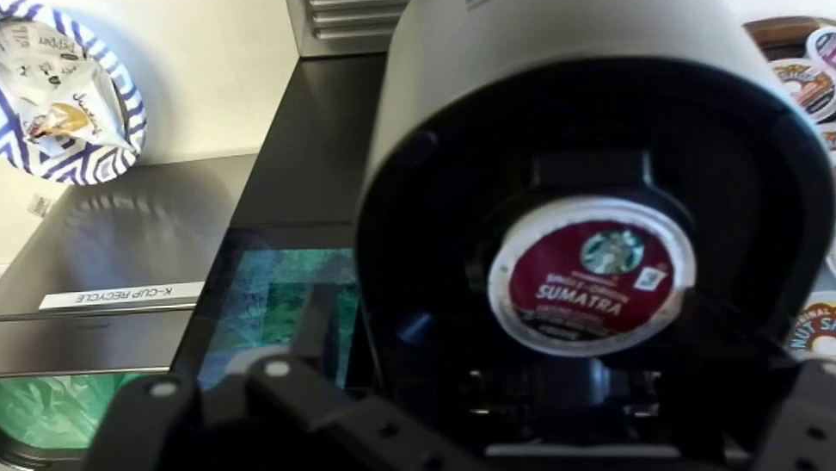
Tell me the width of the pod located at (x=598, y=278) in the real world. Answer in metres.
0.050m.

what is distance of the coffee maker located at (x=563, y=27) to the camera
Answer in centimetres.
13.8cm.

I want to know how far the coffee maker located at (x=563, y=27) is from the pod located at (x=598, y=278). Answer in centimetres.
6.1cm.

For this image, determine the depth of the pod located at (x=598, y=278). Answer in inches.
6.2in.

